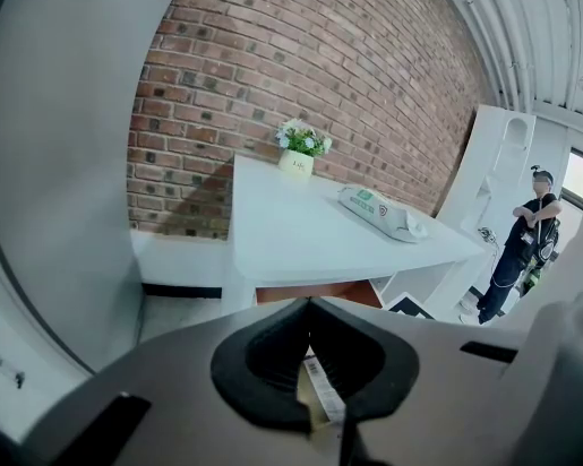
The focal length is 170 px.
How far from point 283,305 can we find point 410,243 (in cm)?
28.5

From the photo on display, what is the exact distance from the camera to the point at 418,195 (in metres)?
1.113

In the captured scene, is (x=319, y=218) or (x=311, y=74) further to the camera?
(x=311, y=74)

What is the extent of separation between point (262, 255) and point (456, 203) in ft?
5.884

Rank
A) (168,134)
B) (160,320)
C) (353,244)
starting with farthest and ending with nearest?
(160,320) → (168,134) → (353,244)

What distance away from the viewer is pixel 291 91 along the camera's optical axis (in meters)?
0.520

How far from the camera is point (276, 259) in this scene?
138 mm

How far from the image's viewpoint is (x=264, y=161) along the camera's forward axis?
64.2cm

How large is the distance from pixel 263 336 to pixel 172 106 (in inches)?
27.77

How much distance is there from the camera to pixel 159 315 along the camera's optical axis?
701mm

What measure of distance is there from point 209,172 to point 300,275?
615 mm

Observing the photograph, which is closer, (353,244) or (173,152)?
(353,244)

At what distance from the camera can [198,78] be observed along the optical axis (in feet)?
1.325

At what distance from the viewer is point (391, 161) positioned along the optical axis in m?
0.850

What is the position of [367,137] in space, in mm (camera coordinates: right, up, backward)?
(375, 474, -723)

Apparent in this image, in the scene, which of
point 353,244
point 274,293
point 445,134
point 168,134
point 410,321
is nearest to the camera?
point 410,321

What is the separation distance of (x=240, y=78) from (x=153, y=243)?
0.740 meters

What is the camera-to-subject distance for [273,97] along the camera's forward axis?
1.698ft

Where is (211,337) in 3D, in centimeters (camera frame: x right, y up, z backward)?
(-3.6, -4.7, -6.7)

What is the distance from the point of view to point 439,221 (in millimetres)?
1262

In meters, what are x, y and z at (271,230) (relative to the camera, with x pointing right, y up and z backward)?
(-0.021, 0.003, -0.176)

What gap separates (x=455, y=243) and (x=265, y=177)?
665 millimetres

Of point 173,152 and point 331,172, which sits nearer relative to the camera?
point 173,152
